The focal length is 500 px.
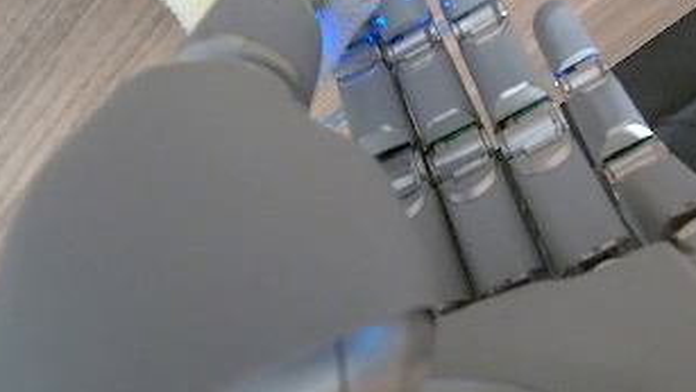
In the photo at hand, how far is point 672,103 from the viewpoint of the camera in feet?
1.273

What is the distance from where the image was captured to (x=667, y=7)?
35.3cm

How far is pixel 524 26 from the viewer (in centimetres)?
28.0

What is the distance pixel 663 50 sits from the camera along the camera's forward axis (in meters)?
0.398

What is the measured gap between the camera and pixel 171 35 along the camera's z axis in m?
0.183

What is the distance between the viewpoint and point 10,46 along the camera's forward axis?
164 mm

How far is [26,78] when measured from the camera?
177mm

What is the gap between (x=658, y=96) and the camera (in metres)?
0.396

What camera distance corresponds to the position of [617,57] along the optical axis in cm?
41.0

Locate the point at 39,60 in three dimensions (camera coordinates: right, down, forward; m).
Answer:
(-0.090, -0.038, 0.173)
